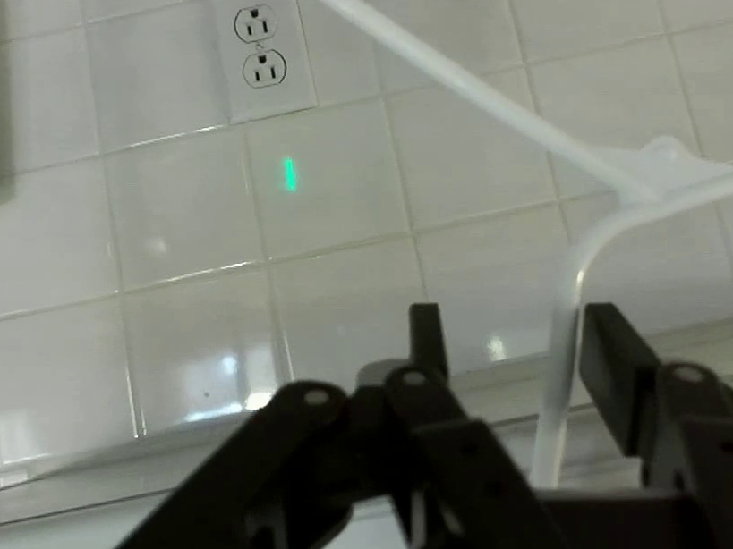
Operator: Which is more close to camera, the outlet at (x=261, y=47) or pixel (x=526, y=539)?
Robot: pixel (x=526, y=539)
